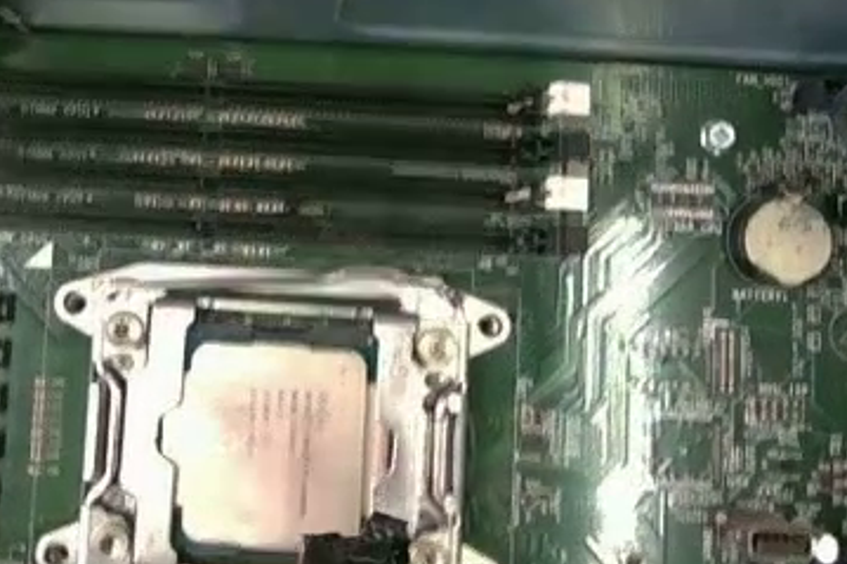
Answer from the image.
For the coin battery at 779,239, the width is 2.3 cm.
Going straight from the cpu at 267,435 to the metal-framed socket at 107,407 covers 3.6 cm.
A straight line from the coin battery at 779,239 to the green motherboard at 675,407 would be 4.5 cm long.
